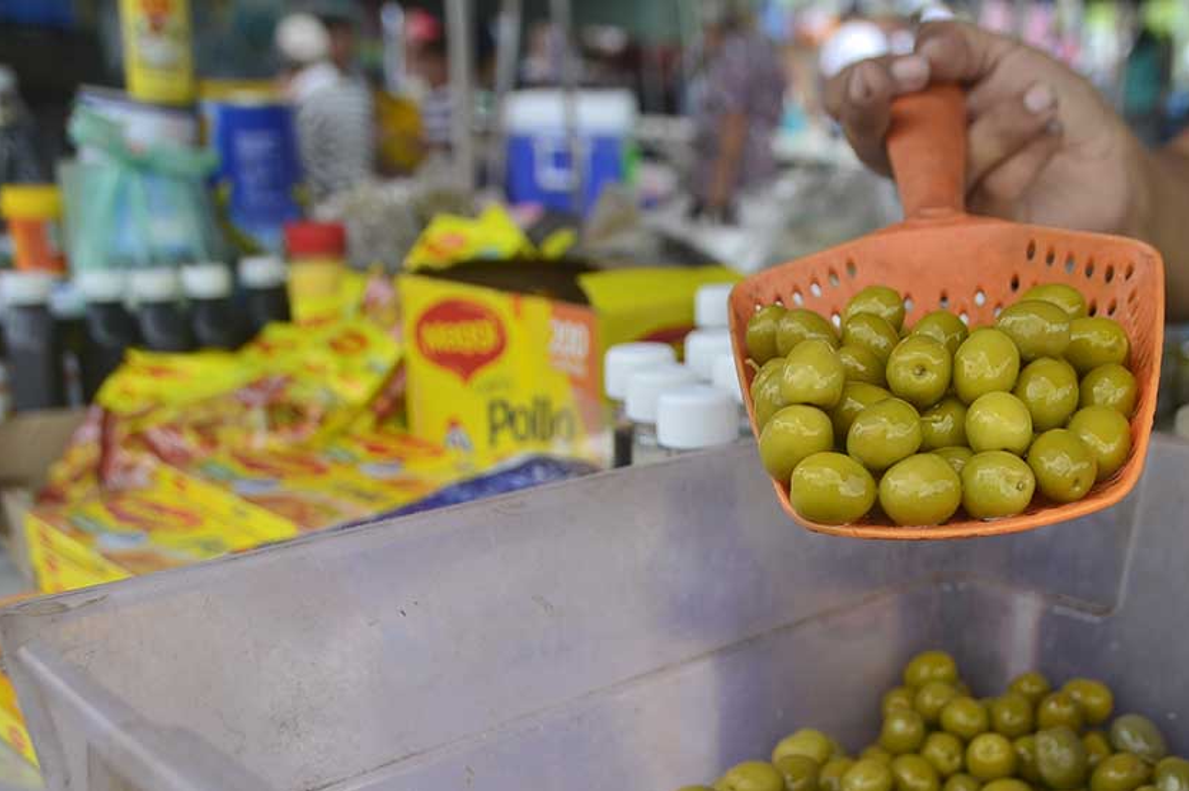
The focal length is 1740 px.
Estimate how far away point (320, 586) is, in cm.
50.0
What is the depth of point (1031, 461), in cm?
51.8
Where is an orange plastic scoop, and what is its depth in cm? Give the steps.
Location: (969, 287)
Edge pixels: (876, 232), (1151, 417)
Size in the image = √((1151 - 876)² + (417 - 232)²) = 331 px
True size ≈ 11.0 cm
Distance from the camera = focal length × true size / size in the image = 1740 × 11.0 / 331 = 57.8 cm
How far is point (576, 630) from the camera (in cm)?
55.4
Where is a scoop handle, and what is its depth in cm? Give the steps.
Location: (929, 152)
Edge pixels: (929, 86), (929, 216)
Size in the image = 216 - 86 = 130 px
True size ≈ 4.6 cm
Distance from the camera = focal length × true size / size in the image = 1740 × 4.6 / 130 = 61.6 cm
